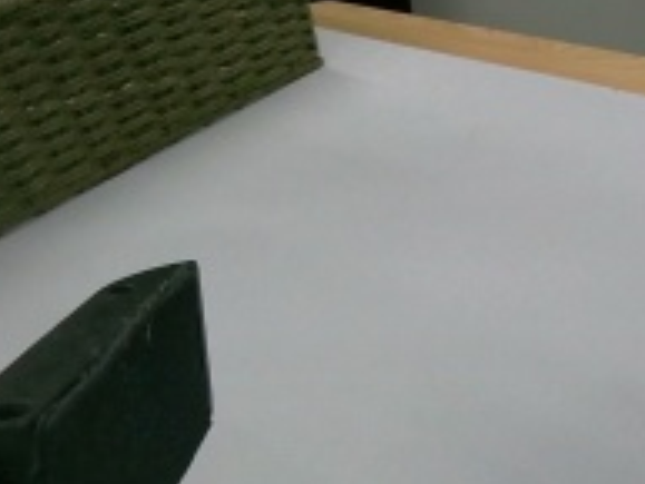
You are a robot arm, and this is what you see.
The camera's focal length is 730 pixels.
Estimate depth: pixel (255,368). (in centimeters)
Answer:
32.3 centimeters
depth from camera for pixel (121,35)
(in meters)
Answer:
0.472 meters
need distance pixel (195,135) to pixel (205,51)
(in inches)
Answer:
2.2 inches
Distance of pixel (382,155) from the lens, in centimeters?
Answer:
44.8 centimeters
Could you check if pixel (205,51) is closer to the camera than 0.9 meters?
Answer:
yes
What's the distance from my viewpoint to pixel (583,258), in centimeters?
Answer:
33.1 centimeters
